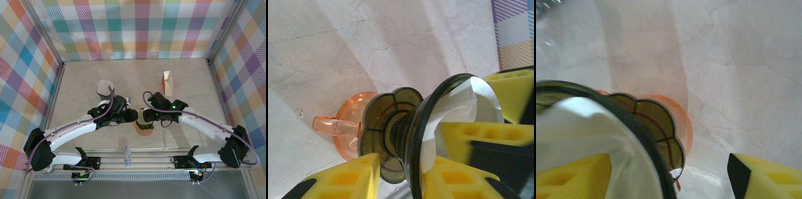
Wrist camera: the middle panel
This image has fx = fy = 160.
TCP line-up move for the white coffee filter near (463,99) (mm): right by 39; up by 29
fingers to the dripper near (393,124) forward along the tool axis (mm): 65
forward reach from the fingertips to the white coffee filter near (463,99) (mm): 22
